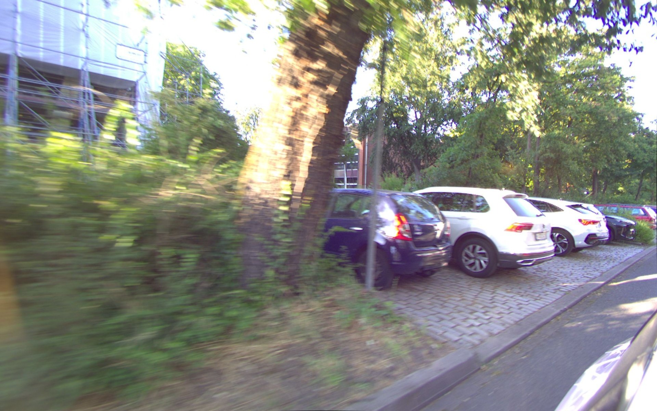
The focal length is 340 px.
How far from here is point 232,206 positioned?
11.0 feet

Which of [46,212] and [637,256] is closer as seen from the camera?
[46,212]

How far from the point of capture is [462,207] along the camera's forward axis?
6649mm

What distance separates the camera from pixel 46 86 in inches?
171

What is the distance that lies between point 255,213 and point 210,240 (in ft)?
1.92

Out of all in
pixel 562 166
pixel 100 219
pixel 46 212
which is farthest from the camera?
pixel 562 166

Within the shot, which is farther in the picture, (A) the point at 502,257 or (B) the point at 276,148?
(A) the point at 502,257

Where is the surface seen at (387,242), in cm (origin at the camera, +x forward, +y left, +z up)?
(495, -93, -58)

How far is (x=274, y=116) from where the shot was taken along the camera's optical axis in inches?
126

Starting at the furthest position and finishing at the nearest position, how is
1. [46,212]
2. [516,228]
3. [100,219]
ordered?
[516,228] > [46,212] > [100,219]

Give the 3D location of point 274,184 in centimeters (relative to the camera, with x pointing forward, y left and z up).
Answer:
(313, 45, 15)

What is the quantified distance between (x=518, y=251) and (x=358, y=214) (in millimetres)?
2883

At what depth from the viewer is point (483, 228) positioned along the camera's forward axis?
629cm

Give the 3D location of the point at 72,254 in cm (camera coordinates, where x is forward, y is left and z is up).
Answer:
(259, 192, -39)

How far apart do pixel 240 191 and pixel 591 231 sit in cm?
963

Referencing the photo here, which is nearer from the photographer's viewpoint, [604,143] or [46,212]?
[46,212]

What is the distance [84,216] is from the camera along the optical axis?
2760 mm

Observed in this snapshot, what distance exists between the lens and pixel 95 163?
3.43 metres

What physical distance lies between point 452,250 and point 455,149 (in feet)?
32.9

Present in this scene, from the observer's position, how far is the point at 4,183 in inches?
106

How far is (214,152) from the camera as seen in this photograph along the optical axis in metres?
3.55

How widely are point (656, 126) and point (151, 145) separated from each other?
1753 inches

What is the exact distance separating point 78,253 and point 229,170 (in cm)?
146
